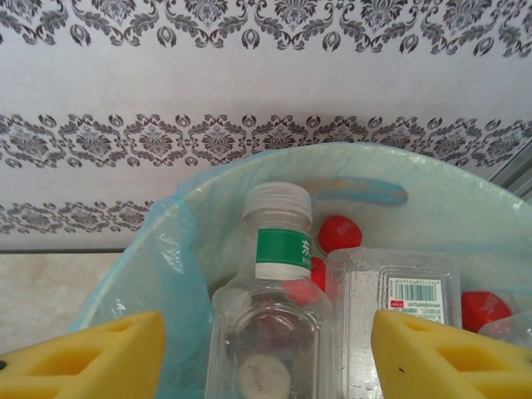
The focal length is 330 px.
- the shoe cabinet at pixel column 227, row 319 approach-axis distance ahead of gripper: no shoe cabinet in this image
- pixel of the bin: column 465, row 199
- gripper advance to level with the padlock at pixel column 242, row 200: not in view
